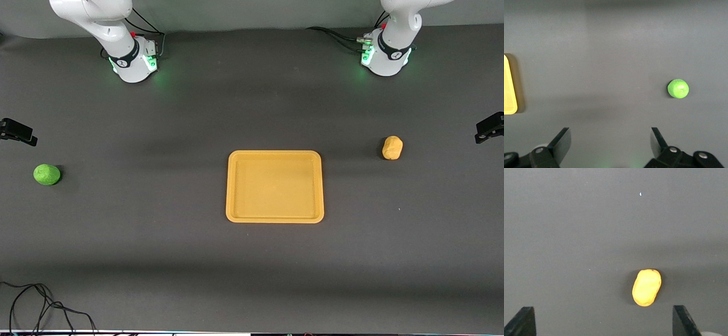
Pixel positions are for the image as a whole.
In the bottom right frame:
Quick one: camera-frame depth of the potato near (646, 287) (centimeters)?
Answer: 54.0 cm
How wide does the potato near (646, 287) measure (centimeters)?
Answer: 6.1 cm
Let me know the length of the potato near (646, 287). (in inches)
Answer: 3.6 in
